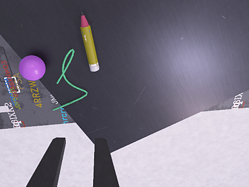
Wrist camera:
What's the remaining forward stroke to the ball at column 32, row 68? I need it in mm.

181 mm

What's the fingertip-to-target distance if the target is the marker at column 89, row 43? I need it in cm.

20.7 cm

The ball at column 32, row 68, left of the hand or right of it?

left

